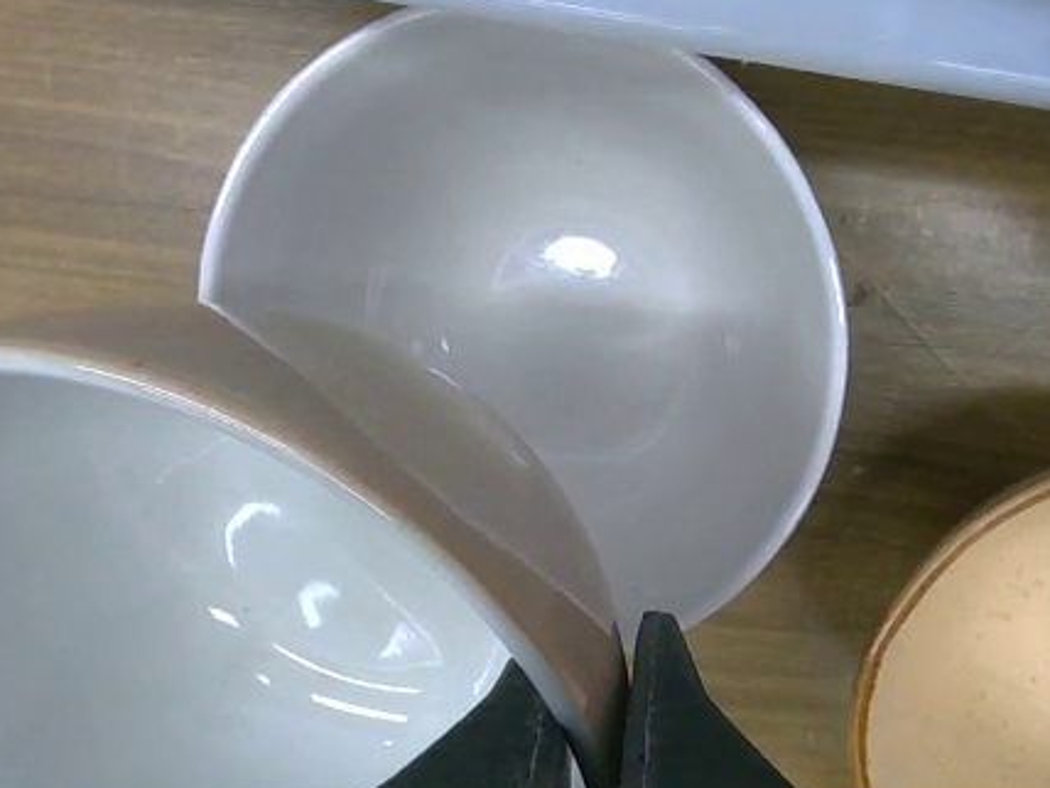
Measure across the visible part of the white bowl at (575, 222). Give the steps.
Physical span ≈ 13.9 cm
Edge pixels: (310, 69), (823, 469)
Span in pixels = √((823 - 310)² + (469 - 69)²) = 651 px
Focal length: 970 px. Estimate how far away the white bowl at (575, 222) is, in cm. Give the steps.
Distance = focal length · physical span / span in pixels = 970 · 13.9 / 651 = 20.7 cm
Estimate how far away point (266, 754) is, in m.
0.160
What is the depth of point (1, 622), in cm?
14.2
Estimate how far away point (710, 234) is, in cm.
21.1
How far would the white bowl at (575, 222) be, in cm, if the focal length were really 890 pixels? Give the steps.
Distance = focal length · physical span / span in pixels = 890 · 13.9 / 651 = 19.0 cm
